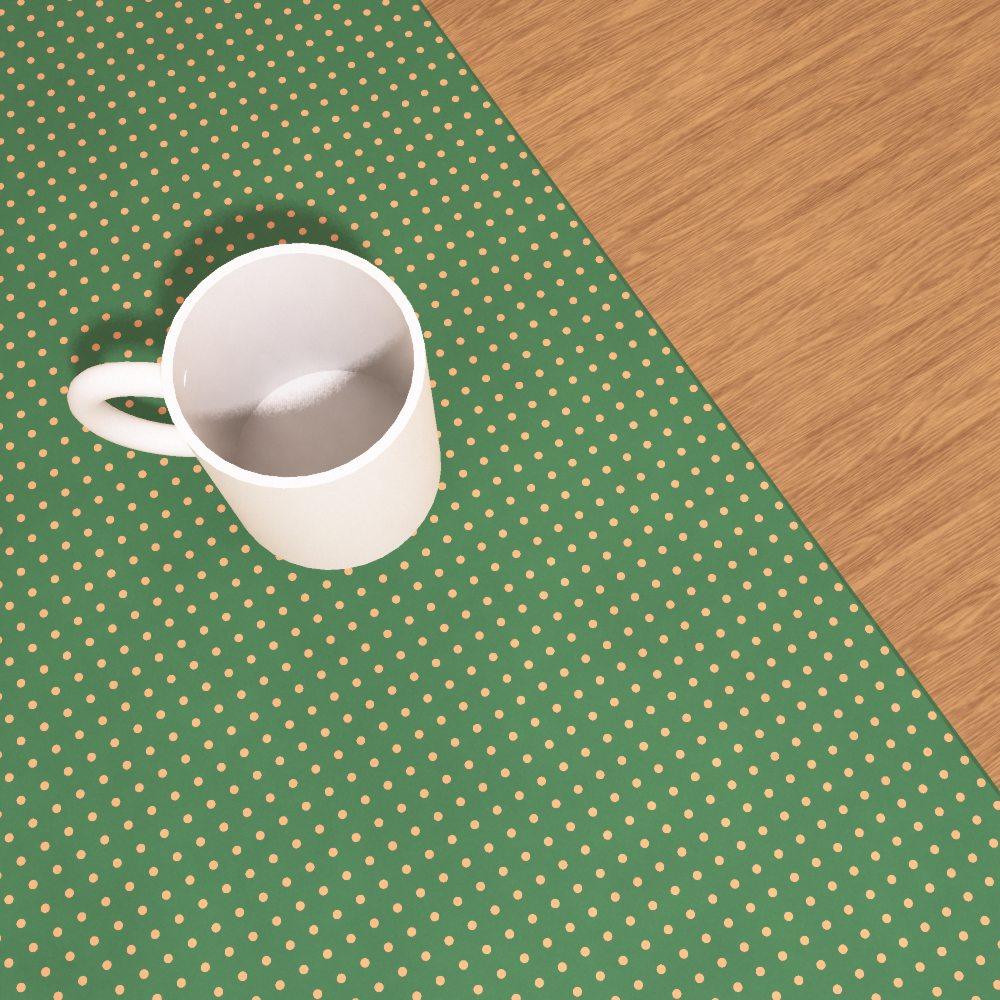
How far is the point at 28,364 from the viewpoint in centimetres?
46.0

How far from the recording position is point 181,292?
1.534 ft

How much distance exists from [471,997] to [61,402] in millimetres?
236

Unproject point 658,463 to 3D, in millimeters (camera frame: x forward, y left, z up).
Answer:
(448, -53, 12)

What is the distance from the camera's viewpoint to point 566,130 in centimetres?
138.1

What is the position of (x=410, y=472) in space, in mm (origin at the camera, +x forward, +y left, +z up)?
(391, 26, 8)

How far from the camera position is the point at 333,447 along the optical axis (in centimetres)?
44.6

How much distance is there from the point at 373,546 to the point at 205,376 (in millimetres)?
75

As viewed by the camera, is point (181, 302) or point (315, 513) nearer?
point (315, 513)

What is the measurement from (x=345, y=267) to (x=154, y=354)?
0.377 ft

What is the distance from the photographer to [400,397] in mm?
451

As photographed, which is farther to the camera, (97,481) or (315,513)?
(97,481)

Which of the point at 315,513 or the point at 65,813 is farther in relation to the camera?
the point at 65,813

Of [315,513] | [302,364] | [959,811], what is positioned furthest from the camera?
[302,364]

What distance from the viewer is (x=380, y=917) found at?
40.7 centimetres

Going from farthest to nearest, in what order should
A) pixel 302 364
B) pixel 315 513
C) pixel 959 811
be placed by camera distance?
pixel 302 364 → pixel 959 811 → pixel 315 513

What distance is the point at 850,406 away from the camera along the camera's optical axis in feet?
4.24

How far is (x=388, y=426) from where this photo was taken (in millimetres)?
448

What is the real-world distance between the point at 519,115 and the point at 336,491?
3.609 ft

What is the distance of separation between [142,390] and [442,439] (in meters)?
0.11

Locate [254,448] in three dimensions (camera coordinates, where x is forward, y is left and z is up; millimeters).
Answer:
(446, 82, 17)

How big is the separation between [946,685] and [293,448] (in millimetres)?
919

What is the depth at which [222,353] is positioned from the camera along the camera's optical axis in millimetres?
402
